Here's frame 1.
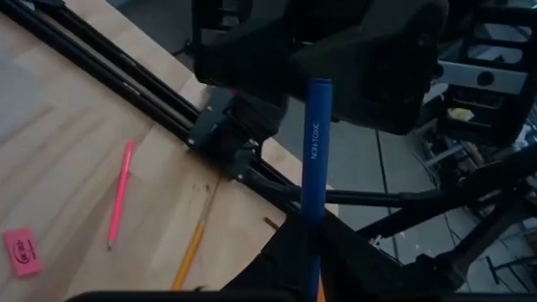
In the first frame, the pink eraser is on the left.
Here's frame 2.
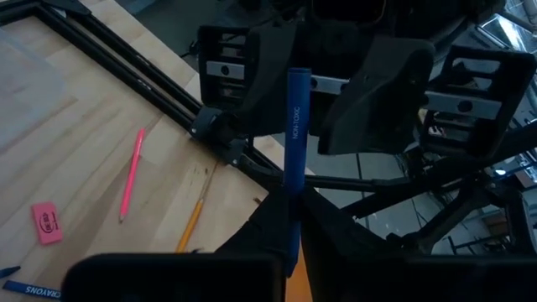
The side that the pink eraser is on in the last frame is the left.
